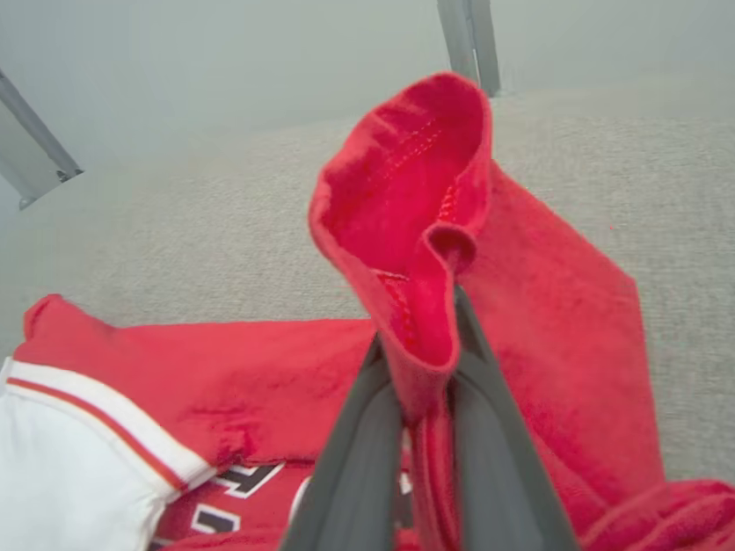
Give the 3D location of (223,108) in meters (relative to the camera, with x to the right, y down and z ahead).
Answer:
(-0.276, -0.324, 0.861)

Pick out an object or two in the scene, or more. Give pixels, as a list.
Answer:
- garment (555, 316)

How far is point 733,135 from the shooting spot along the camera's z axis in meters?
0.22

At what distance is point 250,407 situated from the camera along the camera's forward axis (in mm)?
182

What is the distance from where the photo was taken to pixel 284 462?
0.17 metres

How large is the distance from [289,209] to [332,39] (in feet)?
1.69

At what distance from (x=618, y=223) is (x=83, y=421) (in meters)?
0.26

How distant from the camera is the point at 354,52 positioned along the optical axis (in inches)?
27.54

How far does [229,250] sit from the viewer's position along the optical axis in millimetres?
294

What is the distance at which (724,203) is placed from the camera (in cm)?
18.4

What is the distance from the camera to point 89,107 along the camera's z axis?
96.8 centimetres

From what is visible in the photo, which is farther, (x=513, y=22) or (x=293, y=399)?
(x=513, y=22)

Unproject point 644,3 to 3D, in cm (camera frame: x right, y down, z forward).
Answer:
(36.4, -35.9, 51.8)

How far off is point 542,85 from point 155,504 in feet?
2.29

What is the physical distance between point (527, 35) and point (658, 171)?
1.613 ft

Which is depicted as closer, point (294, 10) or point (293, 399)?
point (293, 399)

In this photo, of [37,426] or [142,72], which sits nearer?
[37,426]

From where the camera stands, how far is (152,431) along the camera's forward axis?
187 millimetres
